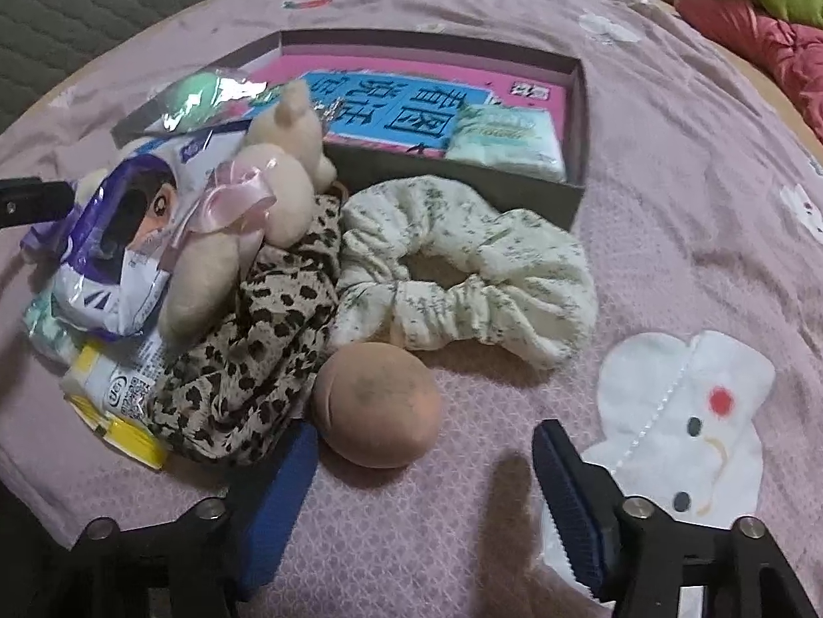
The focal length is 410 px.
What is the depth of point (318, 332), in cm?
11.3
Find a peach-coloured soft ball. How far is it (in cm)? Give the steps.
Position in the image: (377, 406)
Opposite edges: (314, 386), (440, 426)
Size in pixels = sqrt((440 - 314)^2 + (426 - 386)^2) = 132 px
True size: about 3.7 cm
Depth = focal length * true size / size in pixels = 410 * 3.7 / 132 = 11.5 cm
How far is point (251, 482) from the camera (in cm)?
8.0
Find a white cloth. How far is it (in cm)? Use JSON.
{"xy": [682, 416], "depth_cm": 13.5}
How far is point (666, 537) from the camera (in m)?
0.062
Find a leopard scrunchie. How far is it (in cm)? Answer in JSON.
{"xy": [256, 356], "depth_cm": 10.0}
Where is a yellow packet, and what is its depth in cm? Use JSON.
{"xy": [117, 402], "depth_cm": 11.7}
